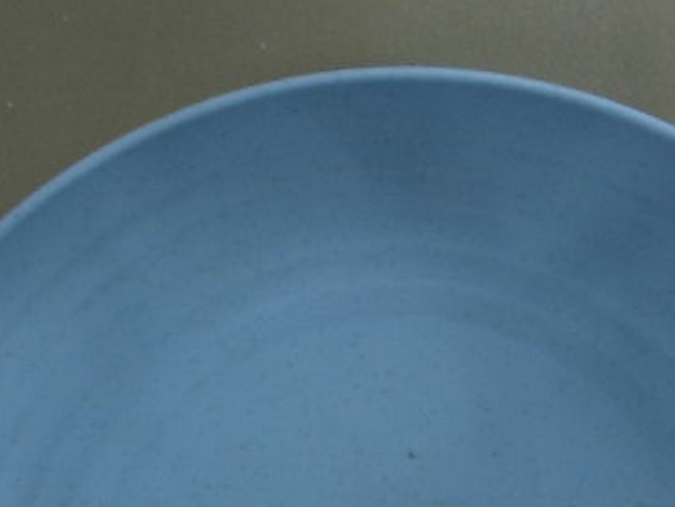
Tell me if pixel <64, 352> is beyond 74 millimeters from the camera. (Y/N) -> Y
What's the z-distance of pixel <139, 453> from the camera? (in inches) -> 7.3
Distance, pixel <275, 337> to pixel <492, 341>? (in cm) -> 4.8
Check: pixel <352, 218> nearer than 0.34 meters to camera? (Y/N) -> Y
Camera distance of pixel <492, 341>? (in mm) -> 184
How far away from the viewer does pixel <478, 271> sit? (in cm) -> 18.5
